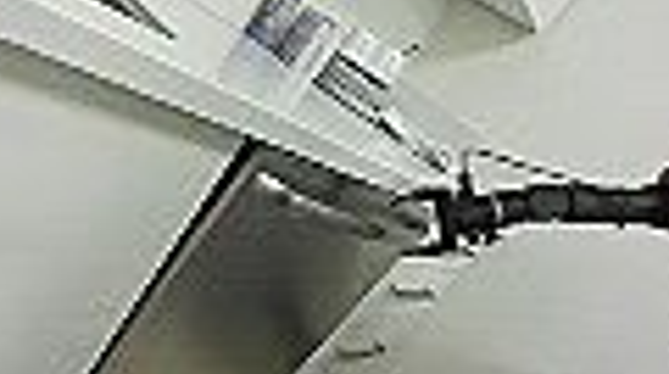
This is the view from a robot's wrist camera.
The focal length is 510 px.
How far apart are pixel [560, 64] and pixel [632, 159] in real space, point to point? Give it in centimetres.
35 cm
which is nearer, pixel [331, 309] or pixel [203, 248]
pixel [203, 248]
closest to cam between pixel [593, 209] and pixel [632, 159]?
pixel [593, 209]
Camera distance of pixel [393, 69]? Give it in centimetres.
145 cm
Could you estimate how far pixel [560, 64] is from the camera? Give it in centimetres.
158 cm
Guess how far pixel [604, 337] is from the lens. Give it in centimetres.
139 cm
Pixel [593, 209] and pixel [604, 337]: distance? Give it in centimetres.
68 cm
